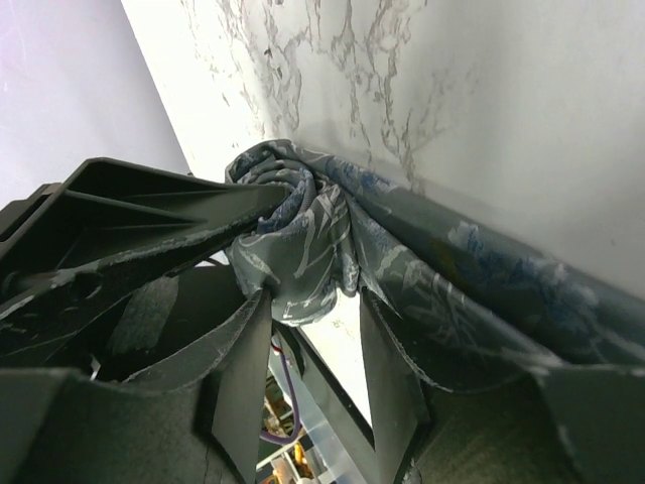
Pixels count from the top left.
To reach the marble @ (544, 111), the hand has to go right.
